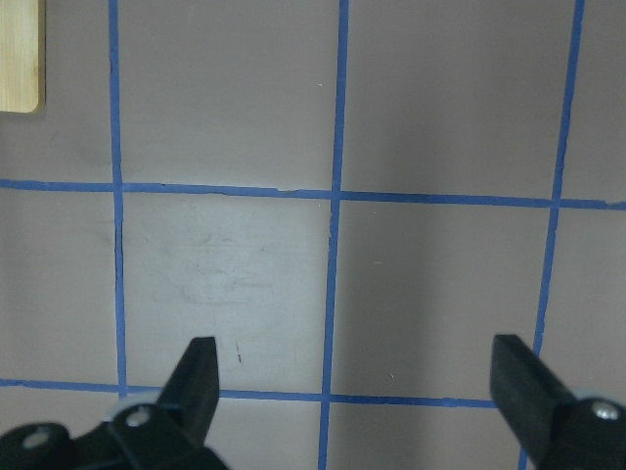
Operator: Camera-to-spot at [14, 439] range? In cm, please. Format: JSON
Robot: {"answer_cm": 9.2}
Operator: depth of the spot at [386, 379]
In cm, please. Format: JSON
Robot: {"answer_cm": 52.9}
Operator: How far do you reckon the spot at [234, 364] is from the spot at [14, 439]? In cm, please. Format: JSON
Robot: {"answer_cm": 45.3}
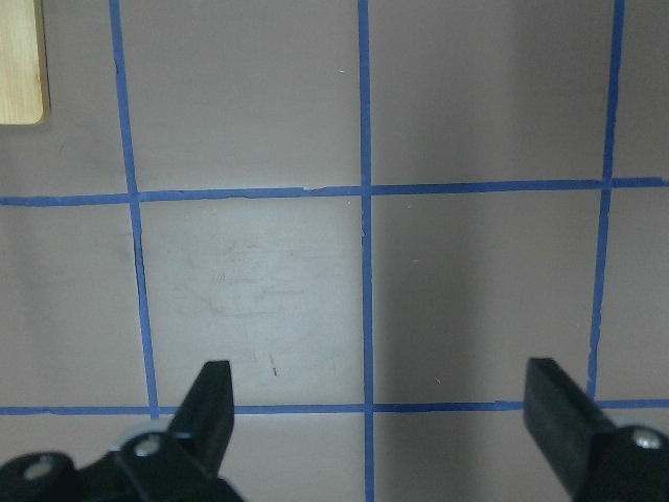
Operator: Camera-to-spot at [96, 339] range? In cm, please. Format: JSON
Robot: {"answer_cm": 52.9}
Operator: depth of the spot at [566, 347]
In cm, please. Format: JSON
Robot: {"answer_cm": 51.6}
Operator: How far do you reckon the spot at [566, 347] is from the spot at [181, 472]? In cm, please. Format: JSON
Robot: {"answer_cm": 50.6}
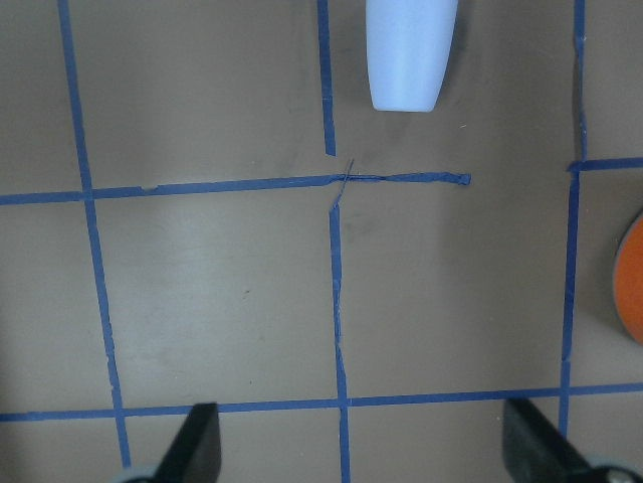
Operator: Camera-to-spot at [481, 184] range? In cm, please. Format: JSON
Robot: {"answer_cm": 45.6}
Operator: depth of the spot at [193, 117]
In cm, please. Format: JSON
Robot: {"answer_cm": 44.8}
Operator: How far do you reckon the spot at [359, 226] is from the spot at [537, 227]? In cm, please. Format: JSON
Robot: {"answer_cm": 17.7}
